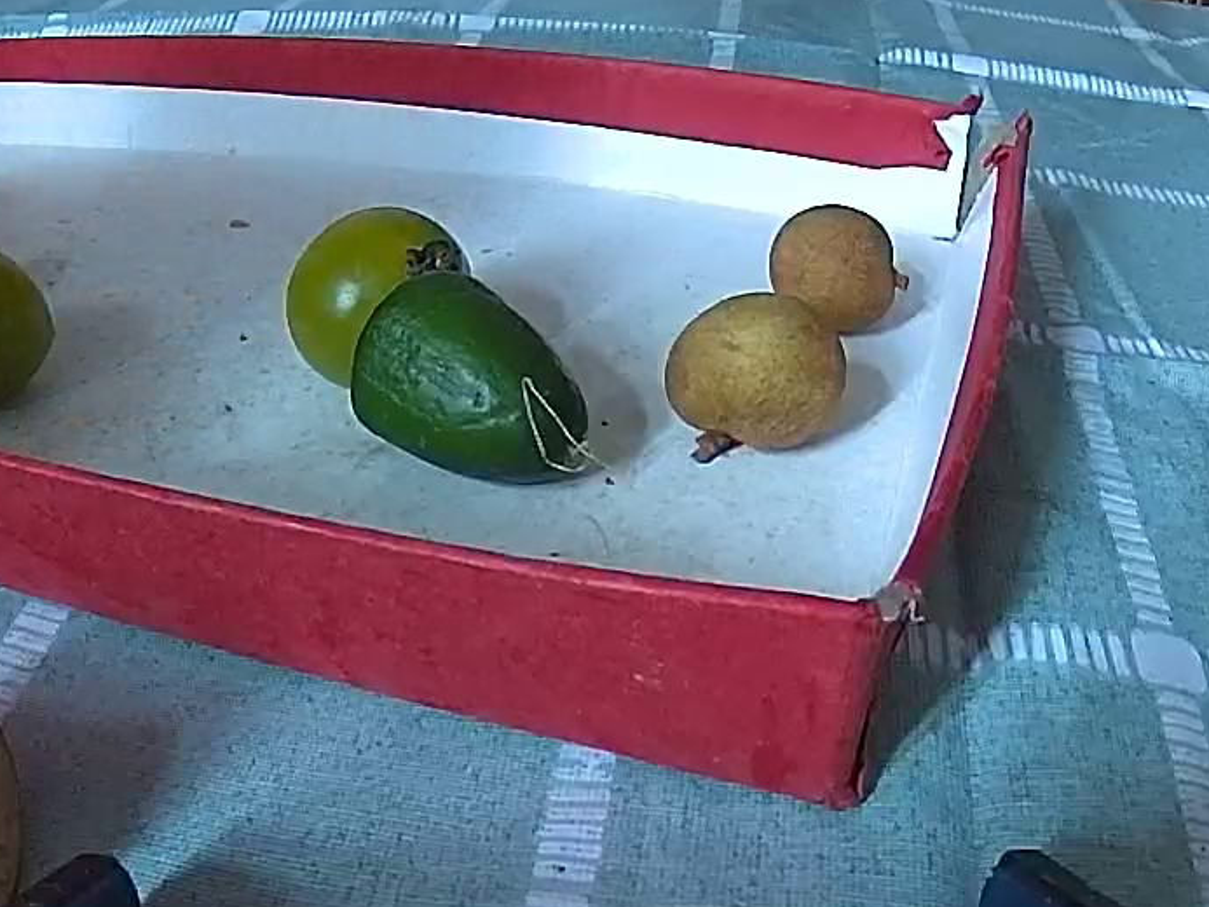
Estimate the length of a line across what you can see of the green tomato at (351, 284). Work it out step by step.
True size ~ 3.3 cm
Endpoints: (296, 349), (414, 212)
Size in the image = sqrt((414 - 296)**2 + (349 - 212)**2) = 181 px
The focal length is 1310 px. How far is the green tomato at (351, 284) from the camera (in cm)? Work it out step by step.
Depth = focal length * true size / size in the image = 1310 * 3.3 / 181 = 23.9 cm
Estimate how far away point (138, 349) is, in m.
0.258
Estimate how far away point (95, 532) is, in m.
0.173
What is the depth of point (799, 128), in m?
0.293
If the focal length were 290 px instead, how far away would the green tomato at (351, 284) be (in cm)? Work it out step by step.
Depth = focal length * true size / size in the image = 290 * 3.3 / 181 = 5.3 cm
